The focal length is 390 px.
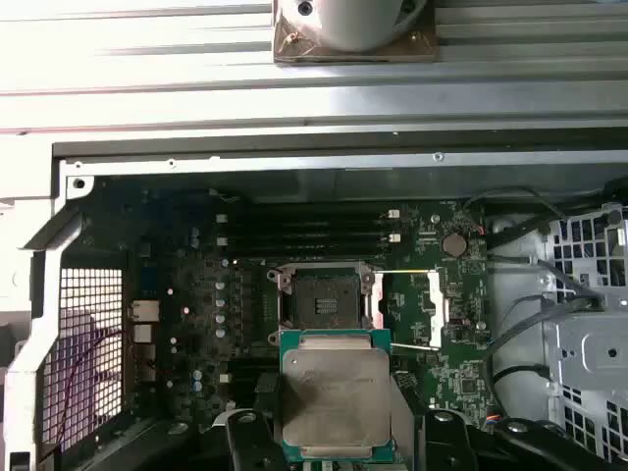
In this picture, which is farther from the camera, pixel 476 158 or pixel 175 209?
pixel 175 209

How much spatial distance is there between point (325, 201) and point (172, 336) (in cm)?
18.0

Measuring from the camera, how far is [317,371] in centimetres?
15.7

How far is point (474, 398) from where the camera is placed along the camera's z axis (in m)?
0.33

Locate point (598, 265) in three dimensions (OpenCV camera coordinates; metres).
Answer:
(0.217, 0.019, 0.292)

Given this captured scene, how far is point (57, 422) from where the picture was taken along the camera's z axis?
0.23 m

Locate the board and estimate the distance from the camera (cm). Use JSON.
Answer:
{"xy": [197, 295], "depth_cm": 34.5}

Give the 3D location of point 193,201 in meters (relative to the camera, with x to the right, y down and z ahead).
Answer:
(-0.100, -0.032, 0.330)

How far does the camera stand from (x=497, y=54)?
0.38m

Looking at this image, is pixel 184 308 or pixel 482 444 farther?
pixel 184 308

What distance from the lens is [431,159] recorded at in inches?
7.86

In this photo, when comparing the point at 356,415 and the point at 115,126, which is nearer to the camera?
the point at 356,415

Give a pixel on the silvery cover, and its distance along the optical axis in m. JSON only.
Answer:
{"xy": [434, 309], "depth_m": 0.340}

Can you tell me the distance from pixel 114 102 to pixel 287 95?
174 mm

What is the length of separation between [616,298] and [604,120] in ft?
0.64

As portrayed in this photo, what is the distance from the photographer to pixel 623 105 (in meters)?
0.37

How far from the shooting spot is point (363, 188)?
1.002ft

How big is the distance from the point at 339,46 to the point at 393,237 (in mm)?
192

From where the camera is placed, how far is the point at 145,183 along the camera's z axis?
0.874ft
